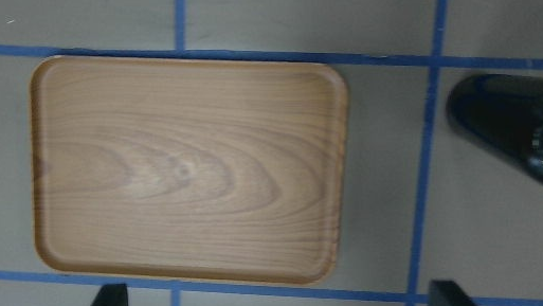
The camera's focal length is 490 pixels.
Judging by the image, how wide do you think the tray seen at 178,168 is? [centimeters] About 30.8 centimeters.
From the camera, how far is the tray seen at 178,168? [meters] About 0.489 meters.
